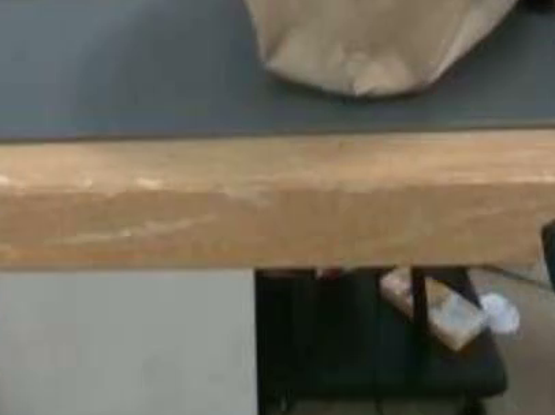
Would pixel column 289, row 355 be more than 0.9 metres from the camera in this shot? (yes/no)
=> Yes
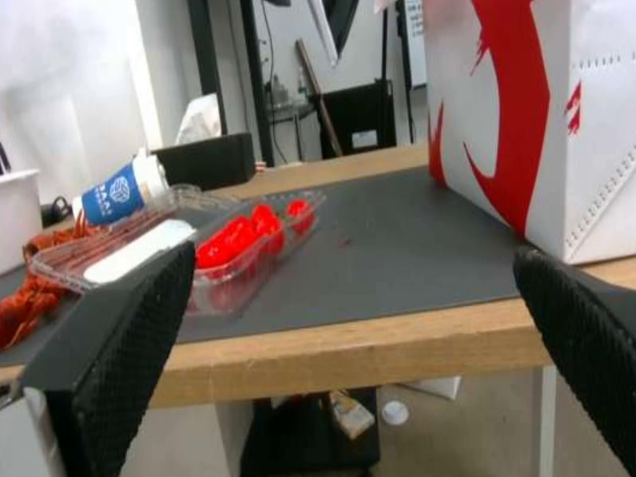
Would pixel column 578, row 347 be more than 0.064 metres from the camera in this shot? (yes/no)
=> Yes
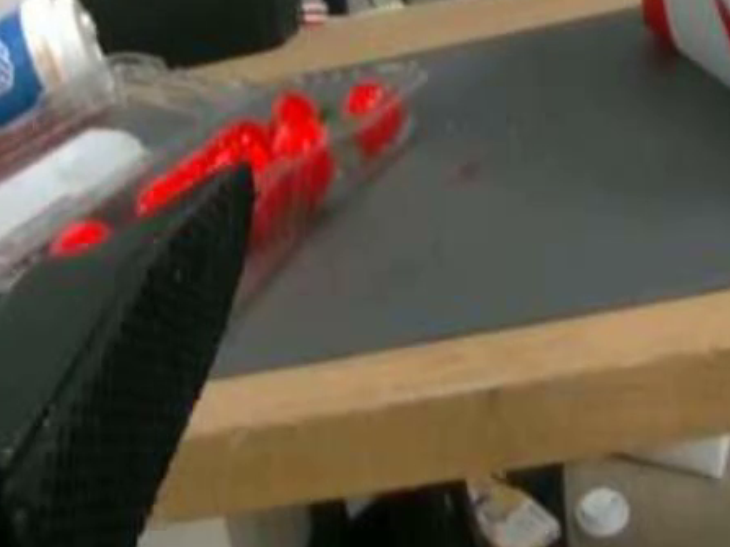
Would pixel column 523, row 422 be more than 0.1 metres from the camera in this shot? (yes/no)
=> Yes
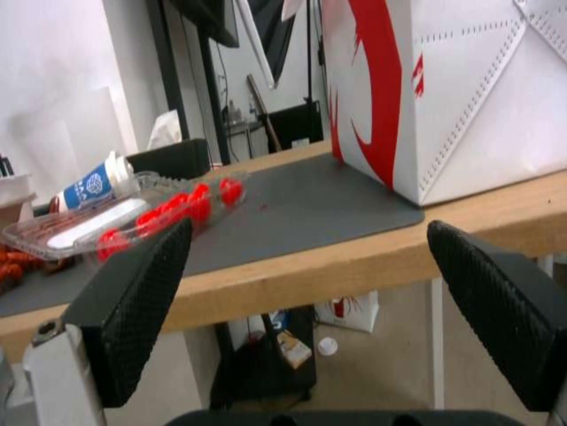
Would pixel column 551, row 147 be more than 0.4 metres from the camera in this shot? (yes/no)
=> No
